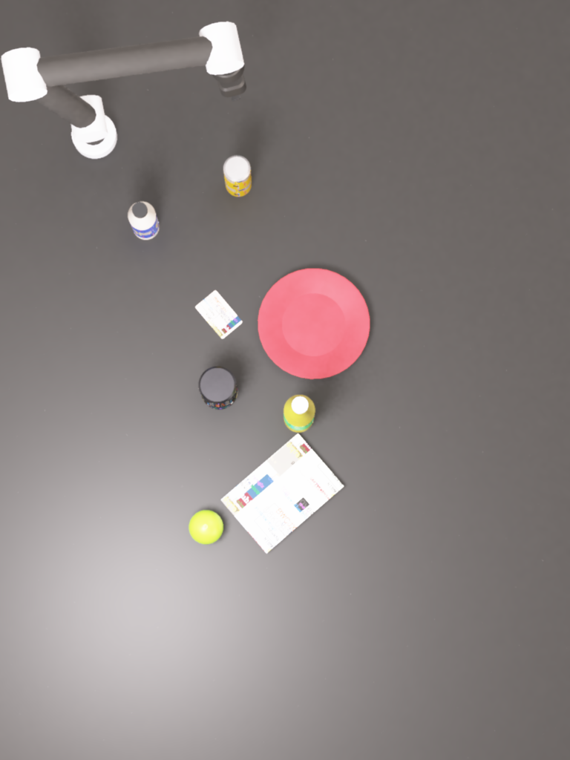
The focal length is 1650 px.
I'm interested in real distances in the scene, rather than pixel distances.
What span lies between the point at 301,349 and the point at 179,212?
0.38 m

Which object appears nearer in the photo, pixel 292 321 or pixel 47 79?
pixel 47 79

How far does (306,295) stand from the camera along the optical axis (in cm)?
333.8

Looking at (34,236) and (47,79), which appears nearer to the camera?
(47,79)

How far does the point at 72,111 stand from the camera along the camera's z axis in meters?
3.11

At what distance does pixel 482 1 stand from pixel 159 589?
137.4 centimetres

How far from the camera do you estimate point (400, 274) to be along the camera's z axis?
3348mm

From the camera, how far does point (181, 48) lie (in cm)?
295.9

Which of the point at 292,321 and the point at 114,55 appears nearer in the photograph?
the point at 114,55

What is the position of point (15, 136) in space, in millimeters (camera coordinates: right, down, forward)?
(-552, -499, 3382)

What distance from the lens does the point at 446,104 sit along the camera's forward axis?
11.130 ft

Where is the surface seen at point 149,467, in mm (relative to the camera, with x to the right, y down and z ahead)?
(-270, 175, 3298)

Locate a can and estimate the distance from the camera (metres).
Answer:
[237,175], 3.235 metres

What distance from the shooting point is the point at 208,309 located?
333.7 centimetres

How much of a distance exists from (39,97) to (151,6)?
569mm

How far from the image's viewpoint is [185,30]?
3.41m

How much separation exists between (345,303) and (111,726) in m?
0.96

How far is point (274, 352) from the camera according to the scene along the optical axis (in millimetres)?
3311
